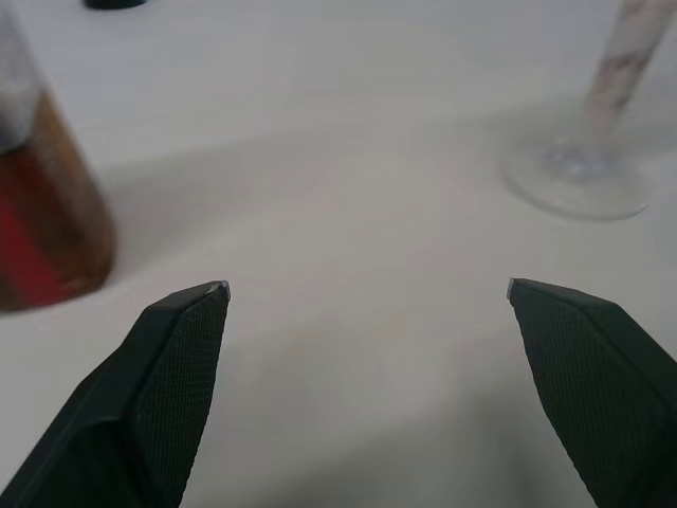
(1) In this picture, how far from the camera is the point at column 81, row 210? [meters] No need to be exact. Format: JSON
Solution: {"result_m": 0.15}
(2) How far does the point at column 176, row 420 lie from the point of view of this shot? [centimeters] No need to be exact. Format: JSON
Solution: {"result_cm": 7}
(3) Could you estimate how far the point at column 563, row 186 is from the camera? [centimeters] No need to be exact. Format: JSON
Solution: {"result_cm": 20}
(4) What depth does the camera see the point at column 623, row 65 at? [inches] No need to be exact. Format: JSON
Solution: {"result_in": 7}
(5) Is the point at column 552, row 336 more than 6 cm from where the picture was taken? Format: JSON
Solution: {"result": true}
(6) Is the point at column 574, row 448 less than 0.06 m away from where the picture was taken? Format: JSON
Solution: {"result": false}
